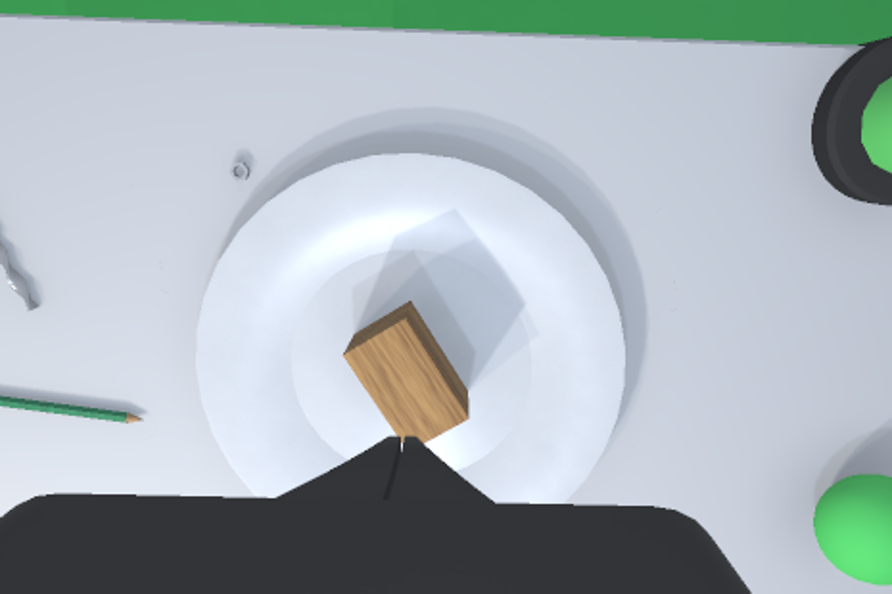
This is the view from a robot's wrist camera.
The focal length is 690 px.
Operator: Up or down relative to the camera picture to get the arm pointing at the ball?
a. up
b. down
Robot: b
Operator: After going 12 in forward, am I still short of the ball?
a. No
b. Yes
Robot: a
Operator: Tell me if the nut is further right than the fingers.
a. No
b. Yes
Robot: a
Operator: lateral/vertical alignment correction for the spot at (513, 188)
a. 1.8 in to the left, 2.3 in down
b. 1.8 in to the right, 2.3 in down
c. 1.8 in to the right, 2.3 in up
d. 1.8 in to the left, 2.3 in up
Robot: c
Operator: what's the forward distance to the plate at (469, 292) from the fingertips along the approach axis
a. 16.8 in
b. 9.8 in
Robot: b
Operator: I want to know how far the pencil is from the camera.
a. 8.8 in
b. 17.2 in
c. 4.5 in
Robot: b
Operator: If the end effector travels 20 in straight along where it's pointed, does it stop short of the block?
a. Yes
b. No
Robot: b
